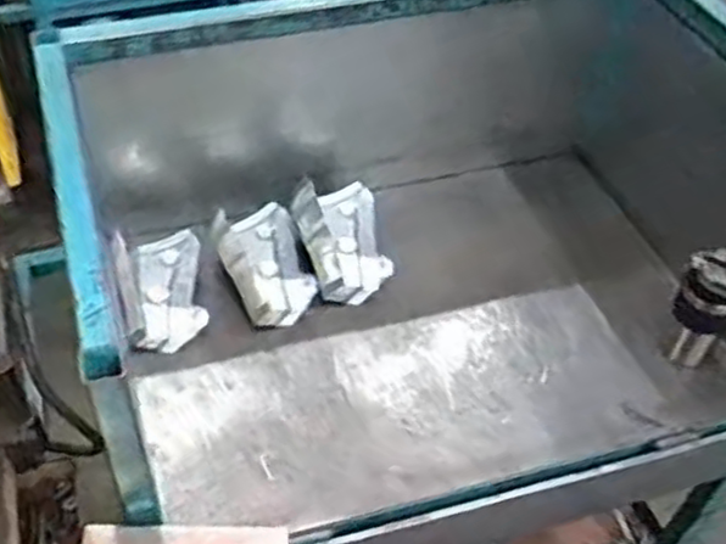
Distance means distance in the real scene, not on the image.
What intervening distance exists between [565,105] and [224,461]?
36.95 inches

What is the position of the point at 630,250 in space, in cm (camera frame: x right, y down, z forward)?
(49.5, -3.9, 160.1)

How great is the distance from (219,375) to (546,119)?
0.826m

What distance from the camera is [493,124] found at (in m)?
1.686

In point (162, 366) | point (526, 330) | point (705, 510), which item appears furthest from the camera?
point (705, 510)

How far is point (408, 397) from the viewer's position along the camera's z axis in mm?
1219

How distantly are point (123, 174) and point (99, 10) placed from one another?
30.00 inches

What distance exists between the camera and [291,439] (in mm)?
1138

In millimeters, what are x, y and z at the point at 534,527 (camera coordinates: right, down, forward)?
(321, 481, 1566)

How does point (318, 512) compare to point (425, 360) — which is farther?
point (425, 360)

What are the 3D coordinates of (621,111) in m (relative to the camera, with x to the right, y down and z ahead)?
(0.457, -0.283, 1.542)

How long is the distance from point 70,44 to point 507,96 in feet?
2.817

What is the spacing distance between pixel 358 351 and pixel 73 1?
1.172m

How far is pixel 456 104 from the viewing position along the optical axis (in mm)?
1677

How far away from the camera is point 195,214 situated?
1.417 metres

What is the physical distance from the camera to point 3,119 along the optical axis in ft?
2.389

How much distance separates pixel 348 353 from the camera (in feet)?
4.095

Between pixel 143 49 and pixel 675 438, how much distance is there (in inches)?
35.85

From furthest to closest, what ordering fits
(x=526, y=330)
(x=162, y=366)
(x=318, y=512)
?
(x=526, y=330) → (x=162, y=366) → (x=318, y=512)

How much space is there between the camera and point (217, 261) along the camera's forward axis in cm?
133.7

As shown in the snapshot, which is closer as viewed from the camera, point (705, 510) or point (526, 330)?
point (526, 330)

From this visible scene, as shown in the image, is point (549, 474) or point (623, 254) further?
point (623, 254)

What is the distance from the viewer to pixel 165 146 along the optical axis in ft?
4.402
